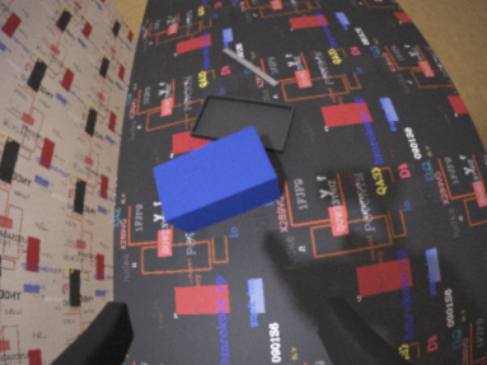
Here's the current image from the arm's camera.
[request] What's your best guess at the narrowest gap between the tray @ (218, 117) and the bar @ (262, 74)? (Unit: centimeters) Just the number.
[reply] 3.4
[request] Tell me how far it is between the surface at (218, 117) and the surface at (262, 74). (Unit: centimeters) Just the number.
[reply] 10.3
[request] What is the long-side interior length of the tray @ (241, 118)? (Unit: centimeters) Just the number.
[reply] 13.4
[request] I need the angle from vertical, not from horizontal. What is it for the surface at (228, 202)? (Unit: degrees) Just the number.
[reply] 1
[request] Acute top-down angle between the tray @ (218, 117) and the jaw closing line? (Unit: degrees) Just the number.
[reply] 20
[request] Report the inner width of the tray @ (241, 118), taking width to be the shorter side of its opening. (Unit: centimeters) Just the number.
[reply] 6.9
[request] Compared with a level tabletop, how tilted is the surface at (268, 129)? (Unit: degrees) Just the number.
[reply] 0
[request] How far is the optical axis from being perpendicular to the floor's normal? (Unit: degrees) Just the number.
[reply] 66
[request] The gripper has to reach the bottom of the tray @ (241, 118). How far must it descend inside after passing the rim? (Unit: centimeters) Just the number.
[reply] 0.9
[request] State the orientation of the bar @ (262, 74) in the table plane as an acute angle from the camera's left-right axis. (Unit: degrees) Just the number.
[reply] 51
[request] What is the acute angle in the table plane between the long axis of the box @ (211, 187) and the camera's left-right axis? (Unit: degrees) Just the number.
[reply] 19
